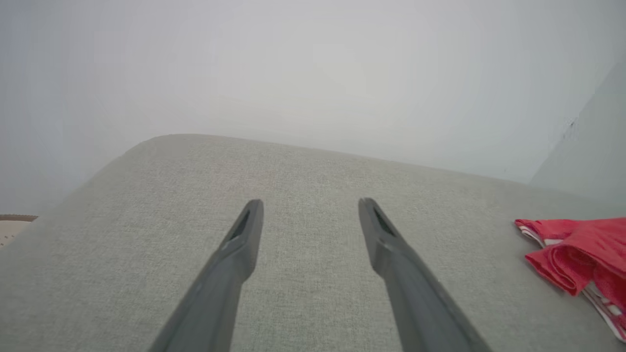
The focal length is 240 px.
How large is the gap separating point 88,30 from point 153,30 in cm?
13.8

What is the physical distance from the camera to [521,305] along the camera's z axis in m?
0.21

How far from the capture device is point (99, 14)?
18.01 inches

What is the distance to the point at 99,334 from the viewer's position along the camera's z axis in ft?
0.51

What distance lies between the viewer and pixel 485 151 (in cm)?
66.1

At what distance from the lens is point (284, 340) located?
0.552 feet

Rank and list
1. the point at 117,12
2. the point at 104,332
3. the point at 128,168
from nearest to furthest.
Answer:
1. the point at 104,332
2. the point at 128,168
3. the point at 117,12

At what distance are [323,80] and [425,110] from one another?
0.27 metres

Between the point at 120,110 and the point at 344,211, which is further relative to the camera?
the point at 120,110

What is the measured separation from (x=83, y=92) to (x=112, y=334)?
24.77 inches

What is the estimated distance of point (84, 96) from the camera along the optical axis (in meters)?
0.55

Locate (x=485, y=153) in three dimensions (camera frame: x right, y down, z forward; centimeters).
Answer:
(49.4, -3.8, 66.4)

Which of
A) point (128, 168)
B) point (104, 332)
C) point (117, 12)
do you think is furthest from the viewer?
point (117, 12)

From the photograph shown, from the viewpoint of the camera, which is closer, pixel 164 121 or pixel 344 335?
pixel 344 335

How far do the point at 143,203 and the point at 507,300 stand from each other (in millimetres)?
376

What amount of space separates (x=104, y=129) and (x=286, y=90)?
0.48 meters

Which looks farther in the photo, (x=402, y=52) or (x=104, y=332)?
(x=402, y=52)

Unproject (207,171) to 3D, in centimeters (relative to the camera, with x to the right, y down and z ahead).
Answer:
(-13.7, 0.6, 31.6)

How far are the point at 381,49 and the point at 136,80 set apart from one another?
552 millimetres

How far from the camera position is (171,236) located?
0.744ft

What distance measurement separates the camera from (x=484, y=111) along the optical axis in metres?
0.59

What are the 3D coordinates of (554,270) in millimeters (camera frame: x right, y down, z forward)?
(251, 106, 231)

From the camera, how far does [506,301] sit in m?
0.21
